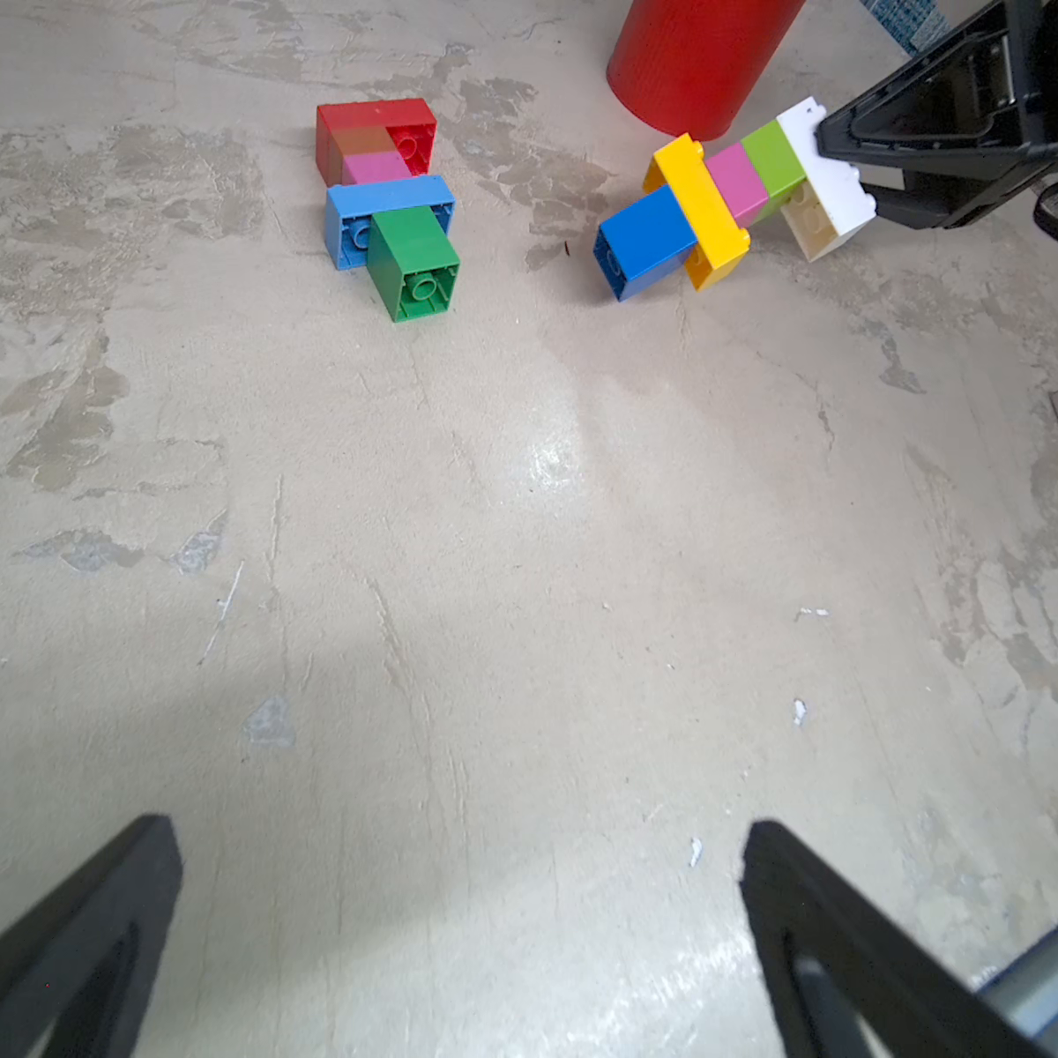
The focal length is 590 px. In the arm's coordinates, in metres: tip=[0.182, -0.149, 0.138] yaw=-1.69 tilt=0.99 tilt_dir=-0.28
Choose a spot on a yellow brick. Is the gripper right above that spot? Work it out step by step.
Yellow brick: pixel (679, 163)
Where the gripper would land: (385, 853)
Offset right in the picture ≈ 0.123 m
Offset up in the picture ≈ 0.287 m
Picture right, in the arm's axes = (cos(yaw), sin(yaw)) = (cos(-1.69), sin(-1.69)) = (-0.119, -0.993)
Picture up, in the arm's axes = (-sin(yaw), cos(yaw)) = (0.993, -0.119)
Move = offset right × picture right + offset up × picture up = 0.123 × (-0.119, -0.993) + 0.287 × (0.993, -0.119) = (0.270, -0.156) m
Target = tip + move = (0.182, -0.149) + (0.270, -0.156) = (0.452, -0.305) m
Distance to move = √(0.270² + (-0.156)²) = 0.312 m
Lined up (within 0.02 m)? 0.312 ≥ 0.02, so no
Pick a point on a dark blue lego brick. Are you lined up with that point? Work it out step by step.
Dark blue lego brick: pixel (644, 244)
Where the gripper would land: (385, 853)
Offset right in the picture ≈ 0.110 m
Offset up in the picture ≈ 0.254 m
Picture right, in the arm's axes = (cos(yaw), sin(yaw)) = (cos(-1.69), sin(-1.69)) = (-0.119, -0.993)
Picture up, in the arm's axes = (-sin(yaw), cos(yaw)) = (0.993, -0.119)
Move = offset right × picture right + offset up × picture up = 0.110 × (-0.119, -0.993) + 0.254 × (0.993, -0.119) = (0.239, -0.139) m
Target = tip + move = (0.182, -0.149) + (0.239, -0.139) = (0.421, -0.288) m
Distance to move = √(0.239² + (-0.139)²) = 0.276 m
Lined up (within 0.02 m)? 0.276 ≥ 0.02, so no
